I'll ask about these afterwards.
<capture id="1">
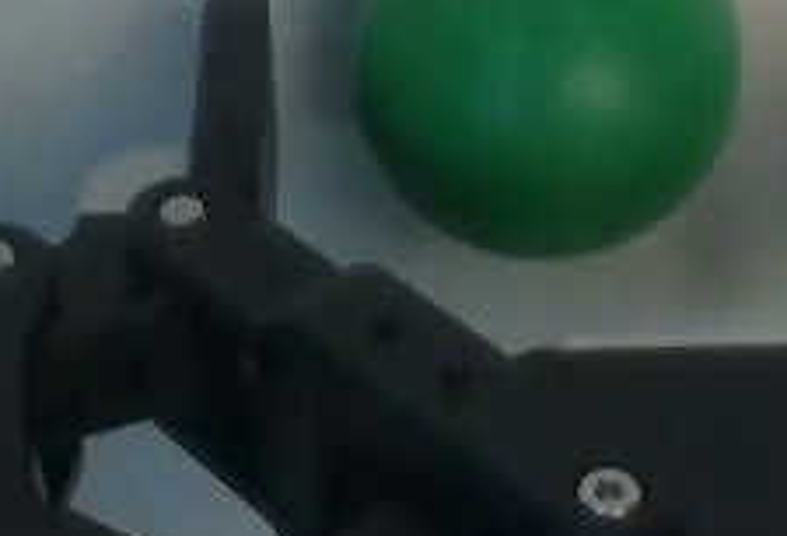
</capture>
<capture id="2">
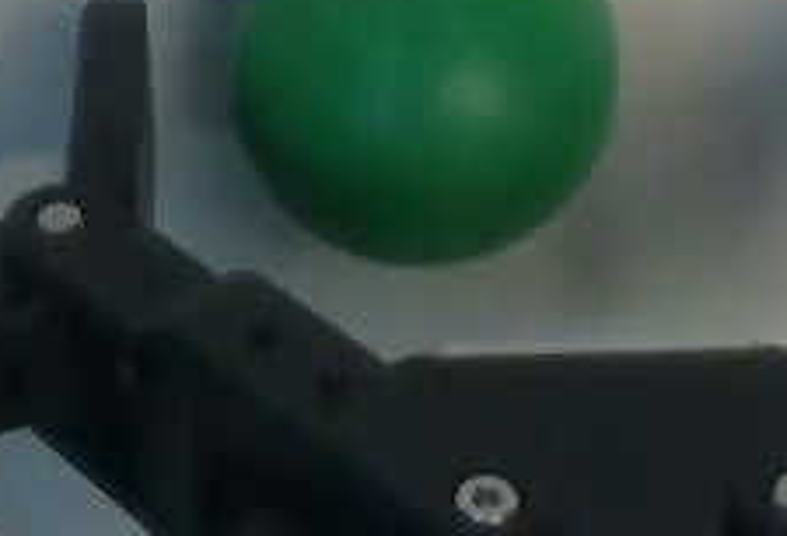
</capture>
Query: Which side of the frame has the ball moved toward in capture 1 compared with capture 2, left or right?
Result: right
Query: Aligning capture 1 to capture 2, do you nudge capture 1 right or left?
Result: left
